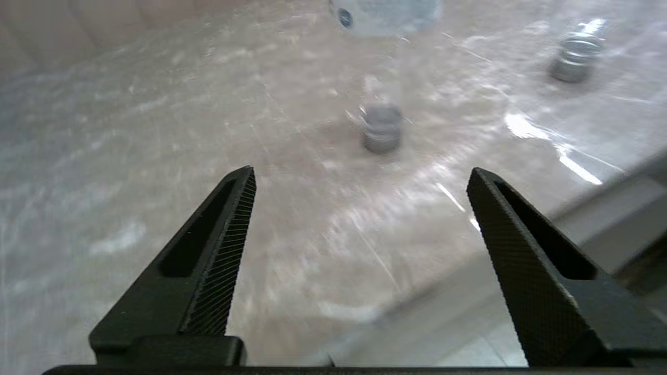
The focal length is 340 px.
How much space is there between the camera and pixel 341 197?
10.55 inches

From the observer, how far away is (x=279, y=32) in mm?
470

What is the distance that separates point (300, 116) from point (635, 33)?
37.3 centimetres

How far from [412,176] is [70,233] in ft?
0.926

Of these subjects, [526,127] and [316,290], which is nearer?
[316,290]

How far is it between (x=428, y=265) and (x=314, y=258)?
7.7 cm

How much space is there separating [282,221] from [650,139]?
0.299 meters

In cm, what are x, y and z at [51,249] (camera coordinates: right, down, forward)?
(-22.2, 4.4, 26.7)

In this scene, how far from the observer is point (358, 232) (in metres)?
0.246

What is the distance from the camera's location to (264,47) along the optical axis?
44.5 cm

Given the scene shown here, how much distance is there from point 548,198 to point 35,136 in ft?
1.660

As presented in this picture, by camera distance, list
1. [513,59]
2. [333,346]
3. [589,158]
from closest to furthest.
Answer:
[333,346] → [589,158] → [513,59]

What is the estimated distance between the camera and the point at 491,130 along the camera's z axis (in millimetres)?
297

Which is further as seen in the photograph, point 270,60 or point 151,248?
point 270,60

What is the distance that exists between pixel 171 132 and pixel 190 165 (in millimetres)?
62

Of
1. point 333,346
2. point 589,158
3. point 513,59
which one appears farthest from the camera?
point 513,59

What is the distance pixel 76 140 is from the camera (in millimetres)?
360

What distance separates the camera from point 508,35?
39.6cm

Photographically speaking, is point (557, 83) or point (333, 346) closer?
point (333, 346)

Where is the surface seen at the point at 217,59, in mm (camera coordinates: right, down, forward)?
(-151, -174, 441)

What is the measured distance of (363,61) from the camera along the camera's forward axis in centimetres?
39.5

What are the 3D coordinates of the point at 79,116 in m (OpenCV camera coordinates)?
(-0.291, -0.088, 0.389)

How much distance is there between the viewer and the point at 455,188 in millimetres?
261
